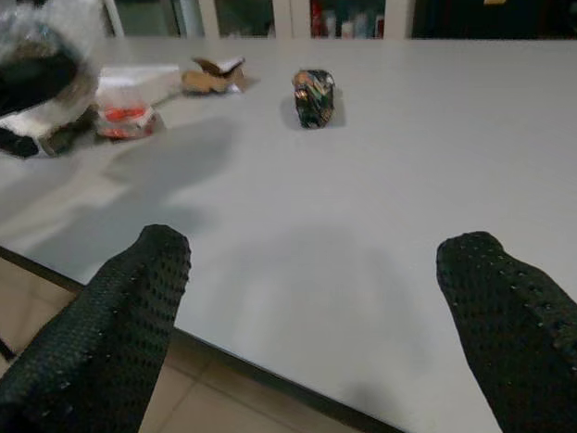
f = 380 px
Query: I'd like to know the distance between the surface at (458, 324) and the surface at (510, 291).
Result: approximately 2.5 cm
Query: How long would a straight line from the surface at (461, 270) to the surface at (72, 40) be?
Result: approximately 29.2 cm
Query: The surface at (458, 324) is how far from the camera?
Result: approximately 9.2 cm
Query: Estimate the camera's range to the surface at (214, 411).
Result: approximately 85.5 cm
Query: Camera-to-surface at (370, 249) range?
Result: approximately 22.7 cm
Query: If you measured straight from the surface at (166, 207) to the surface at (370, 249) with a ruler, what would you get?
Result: approximately 15.5 cm
